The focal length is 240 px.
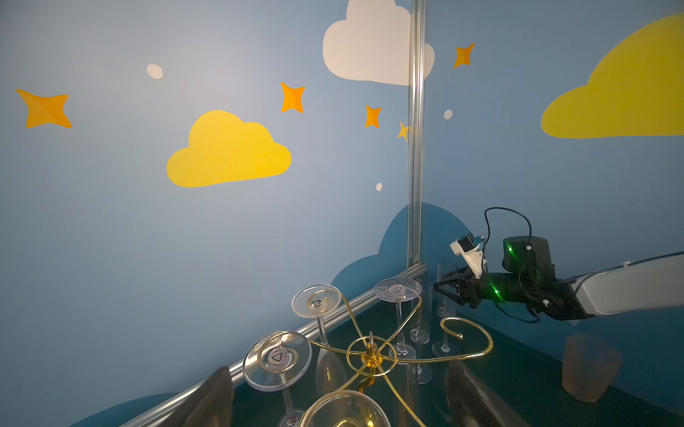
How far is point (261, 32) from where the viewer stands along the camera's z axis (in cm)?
45.9

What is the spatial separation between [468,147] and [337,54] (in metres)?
0.415

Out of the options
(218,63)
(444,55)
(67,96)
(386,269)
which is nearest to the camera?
(67,96)

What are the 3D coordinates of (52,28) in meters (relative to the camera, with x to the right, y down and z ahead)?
(-0.376, -0.255, 0.319)

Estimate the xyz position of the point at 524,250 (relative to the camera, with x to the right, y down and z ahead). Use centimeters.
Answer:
(35.1, 3.1, 44.8)

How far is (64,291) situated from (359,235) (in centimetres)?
62.3

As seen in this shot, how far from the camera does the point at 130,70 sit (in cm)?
37.1

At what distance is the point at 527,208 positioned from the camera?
59.9 cm

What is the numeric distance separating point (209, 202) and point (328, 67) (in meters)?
0.388

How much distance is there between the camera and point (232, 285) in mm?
548

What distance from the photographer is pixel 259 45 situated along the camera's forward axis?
0.462 metres

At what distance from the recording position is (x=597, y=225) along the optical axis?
20.12 inches

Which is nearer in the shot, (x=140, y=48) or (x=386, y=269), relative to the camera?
(x=140, y=48)

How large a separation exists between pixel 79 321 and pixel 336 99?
645 millimetres

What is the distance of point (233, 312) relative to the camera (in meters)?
0.565

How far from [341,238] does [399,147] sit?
0.325 m

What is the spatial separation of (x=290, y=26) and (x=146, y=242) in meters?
0.482

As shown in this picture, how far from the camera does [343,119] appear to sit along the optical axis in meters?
0.610

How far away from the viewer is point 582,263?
0.546 metres

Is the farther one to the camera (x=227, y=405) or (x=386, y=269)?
(x=386, y=269)

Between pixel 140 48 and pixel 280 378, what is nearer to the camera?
pixel 280 378

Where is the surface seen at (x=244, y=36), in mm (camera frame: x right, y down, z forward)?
(-173, -340, 444)

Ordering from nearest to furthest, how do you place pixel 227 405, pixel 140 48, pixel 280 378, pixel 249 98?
1. pixel 227 405
2. pixel 280 378
3. pixel 140 48
4. pixel 249 98
